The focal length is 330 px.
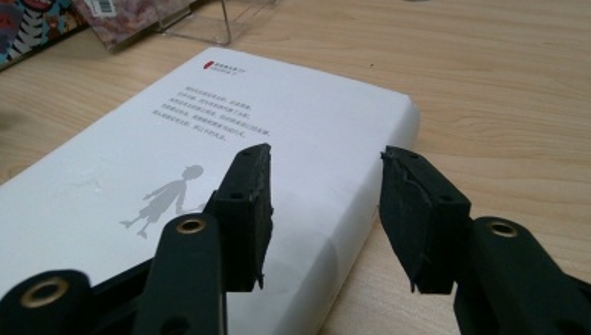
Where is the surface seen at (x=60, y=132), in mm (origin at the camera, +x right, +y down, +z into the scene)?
(-170, -26, 240)

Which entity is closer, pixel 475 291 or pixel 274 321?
pixel 475 291

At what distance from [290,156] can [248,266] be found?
0.08m

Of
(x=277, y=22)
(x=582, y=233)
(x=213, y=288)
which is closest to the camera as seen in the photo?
(x=213, y=288)

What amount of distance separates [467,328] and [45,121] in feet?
0.97

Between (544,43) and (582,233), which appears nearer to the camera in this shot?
(582,233)

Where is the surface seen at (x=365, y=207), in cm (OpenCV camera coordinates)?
(3.0, 1.7, 14.2)

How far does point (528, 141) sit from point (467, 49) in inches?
4.70

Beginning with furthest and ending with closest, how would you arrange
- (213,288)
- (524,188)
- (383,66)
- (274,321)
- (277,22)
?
(277,22)
(383,66)
(524,188)
(274,321)
(213,288)

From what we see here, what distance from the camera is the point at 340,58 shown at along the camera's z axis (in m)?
0.29

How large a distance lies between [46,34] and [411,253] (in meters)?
0.41

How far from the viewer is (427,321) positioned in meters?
0.14

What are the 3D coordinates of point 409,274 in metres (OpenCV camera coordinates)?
(0.028, 0.026, 0.080)

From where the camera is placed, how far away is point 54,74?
0.983ft

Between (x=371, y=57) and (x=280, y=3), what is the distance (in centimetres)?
16.0

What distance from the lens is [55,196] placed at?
5.75 inches

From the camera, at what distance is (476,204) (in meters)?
0.17

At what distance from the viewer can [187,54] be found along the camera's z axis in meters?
0.31

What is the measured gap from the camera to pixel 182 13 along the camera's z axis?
357 millimetres

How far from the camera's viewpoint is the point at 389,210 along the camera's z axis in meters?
0.09

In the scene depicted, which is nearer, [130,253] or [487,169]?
[130,253]

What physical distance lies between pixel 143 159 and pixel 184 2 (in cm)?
27.2

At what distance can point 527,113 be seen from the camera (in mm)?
223
